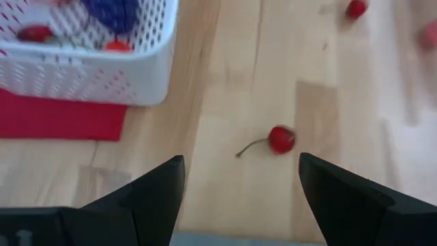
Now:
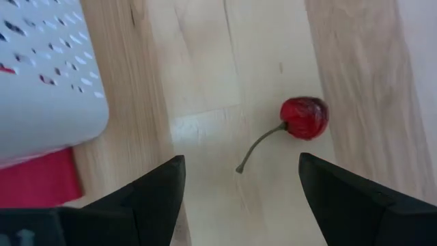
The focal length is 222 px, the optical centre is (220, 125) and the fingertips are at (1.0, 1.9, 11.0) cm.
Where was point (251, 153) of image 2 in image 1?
[247, 148]
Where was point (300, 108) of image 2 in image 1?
[282, 132]
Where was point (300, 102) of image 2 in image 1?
[283, 130]
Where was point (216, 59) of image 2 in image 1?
[240, 93]
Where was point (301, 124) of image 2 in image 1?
[280, 142]
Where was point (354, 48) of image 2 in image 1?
[315, 118]
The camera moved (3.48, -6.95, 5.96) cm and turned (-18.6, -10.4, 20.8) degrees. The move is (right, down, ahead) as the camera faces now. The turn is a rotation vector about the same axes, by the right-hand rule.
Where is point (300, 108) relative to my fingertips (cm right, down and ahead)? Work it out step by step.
In image 1: (282, 132)
Lens distortion: small
Without the rotation = (282, 132) rotated by (18.6, 10.4, -20.8) degrees = (317, 23)
Parallax in y = 23 - 108 = -85 px
Pixels from centre = 23 - 125 = -102 px
Depth = (focal length * move down - pixels from centre * move ahead) / parallax = (222 * (-6.95) - (-102) * 5.96) / (-85) = (-1542.9 - (-607.92)) / (-85) = -934.98 / (-85) = 11.0 cm
Right of the camera = (x - centre x) * depth / focal length = (300 - 220) * 11.0 / 222 = 4.0 cm
Down from the camera = (y - centre y) * depth / focal length = (108 - 125) * 11.0 / 222 = -0.8 cm
Offset = (right, down, depth) - fingertips = (4.0, -0.8, 11.0) - (1.0, 1.9, 11.0) = (3.0, -2.7, 0.0) cm
Between the fingers? no
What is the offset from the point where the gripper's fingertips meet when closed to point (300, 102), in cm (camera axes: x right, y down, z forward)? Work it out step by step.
In image 1: (283, 130)
Lens distortion: small
Without the rotation = (283, 130) rotated by (18.6, 10.4, -20.8) degrees = (318, 20)
Parallax in y = 20 - 102 = -82 px
Pixels from centre = 20 - 125 = -105 px
Depth = (focal length * move down - pixels from centre * move ahead) / parallax = (222 * (-6.95) - (-105) * 5.96) / (-82) = (-1542.9 - (-625.8)) / (-82) = -917.1 / (-82) = 11.2 cm
Right of the camera = (x - centre x) * depth / focal length = (300 - 220) * 11.2 / 222 = 4.0 cm
Down from the camera = (y - centre y) * depth / focal length = (102 - 125) * 11.2 / 222 = -1.2 cm
Offset = (right, down, depth) - fingertips = (4.0, -1.2, 11.2) - (1.0, 1.9, 11.0) = (3.0, -3.1, 0.2) cm
Between the fingers? no
